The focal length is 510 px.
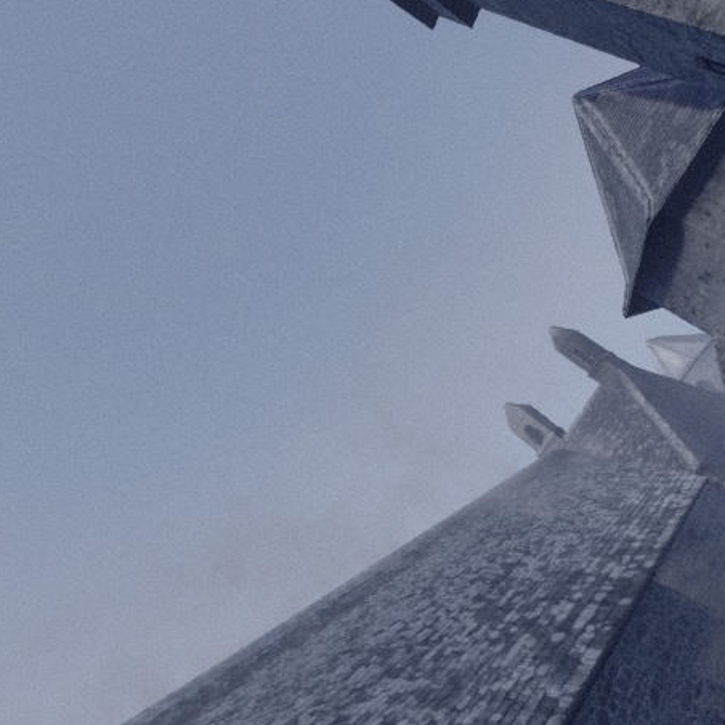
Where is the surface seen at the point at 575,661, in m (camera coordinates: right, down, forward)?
(4.23, 5.86, 9.84)

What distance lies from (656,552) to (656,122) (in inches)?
431

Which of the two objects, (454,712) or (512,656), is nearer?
(454,712)

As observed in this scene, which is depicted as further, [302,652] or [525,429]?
[525,429]

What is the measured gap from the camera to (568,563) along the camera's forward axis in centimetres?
1410

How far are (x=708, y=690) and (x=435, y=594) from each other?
690 centimetres

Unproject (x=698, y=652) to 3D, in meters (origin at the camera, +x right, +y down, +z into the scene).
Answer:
(7.62, 6.52, 10.98)

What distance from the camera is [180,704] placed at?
12859mm

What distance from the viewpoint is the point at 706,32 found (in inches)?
247

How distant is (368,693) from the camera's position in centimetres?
1106

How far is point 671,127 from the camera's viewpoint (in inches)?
405

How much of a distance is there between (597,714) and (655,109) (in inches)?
487

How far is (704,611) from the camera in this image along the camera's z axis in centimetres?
1217

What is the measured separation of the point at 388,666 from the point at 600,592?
5.34 meters

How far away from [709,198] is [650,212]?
45.0 inches

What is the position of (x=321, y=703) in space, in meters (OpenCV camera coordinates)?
(-0.77, 7.22, 11.26)

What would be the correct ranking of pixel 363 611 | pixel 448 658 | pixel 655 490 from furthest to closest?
pixel 655 490
pixel 363 611
pixel 448 658

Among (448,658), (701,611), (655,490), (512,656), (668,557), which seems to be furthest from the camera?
(655,490)

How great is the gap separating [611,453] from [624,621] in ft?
49.4

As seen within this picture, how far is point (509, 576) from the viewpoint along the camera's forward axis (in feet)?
47.5

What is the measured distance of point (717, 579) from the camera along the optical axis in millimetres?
13440

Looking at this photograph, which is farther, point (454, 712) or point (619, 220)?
point (619, 220)

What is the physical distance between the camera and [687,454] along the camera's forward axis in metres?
19.2
